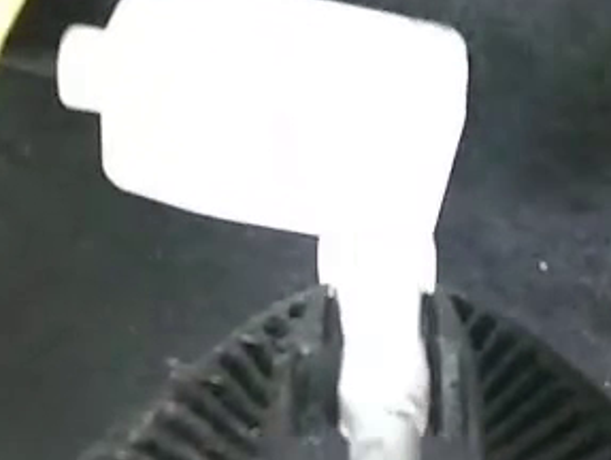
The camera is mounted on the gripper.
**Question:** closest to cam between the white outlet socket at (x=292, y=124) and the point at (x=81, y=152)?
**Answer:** white outlet socket at (x=292, y=124)

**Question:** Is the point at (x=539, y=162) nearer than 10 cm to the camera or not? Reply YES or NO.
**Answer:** NO.

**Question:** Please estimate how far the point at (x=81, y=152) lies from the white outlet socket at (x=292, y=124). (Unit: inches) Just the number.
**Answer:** 1.8

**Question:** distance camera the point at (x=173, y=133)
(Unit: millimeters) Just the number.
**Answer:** 136

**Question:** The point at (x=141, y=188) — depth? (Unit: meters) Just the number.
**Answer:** 0.143

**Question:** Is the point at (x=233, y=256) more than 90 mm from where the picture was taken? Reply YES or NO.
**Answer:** YES.

